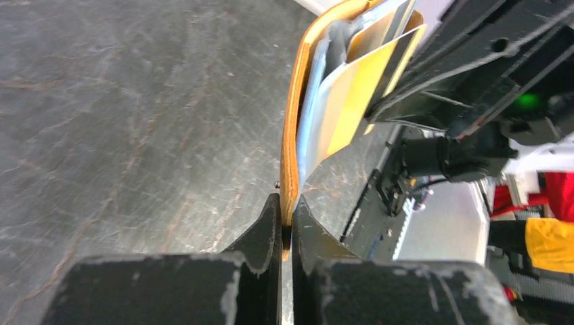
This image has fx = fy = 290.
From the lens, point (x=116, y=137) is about 19.0 centimeters away.
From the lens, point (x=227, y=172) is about 24.8 centimeters away.
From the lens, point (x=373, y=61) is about 12.2 centimeters away.
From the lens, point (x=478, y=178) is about 39.6 centimeters away.
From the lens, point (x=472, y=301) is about 3.1 centimeters away.
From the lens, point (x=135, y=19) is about 20.4 centimeters away.
